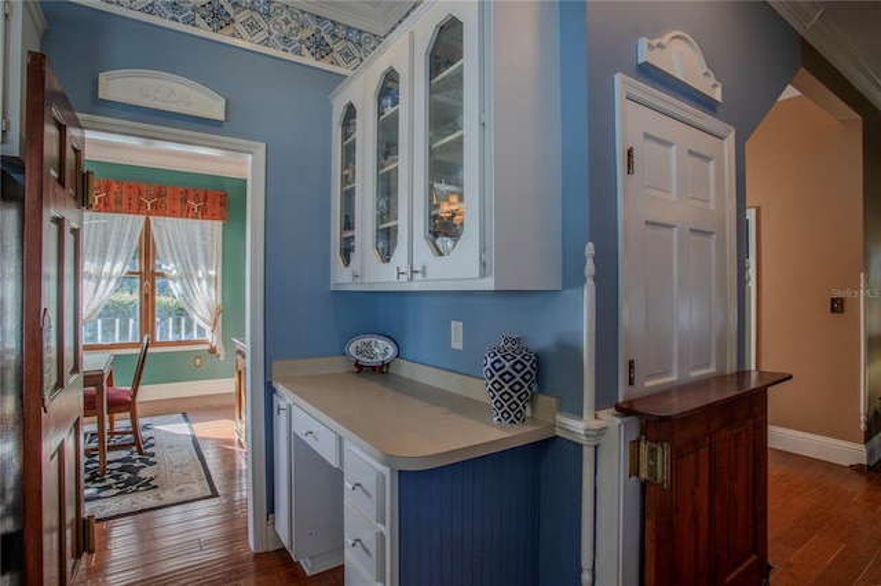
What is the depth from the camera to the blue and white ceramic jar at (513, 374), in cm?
159.5
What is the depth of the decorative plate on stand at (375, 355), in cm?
257.4
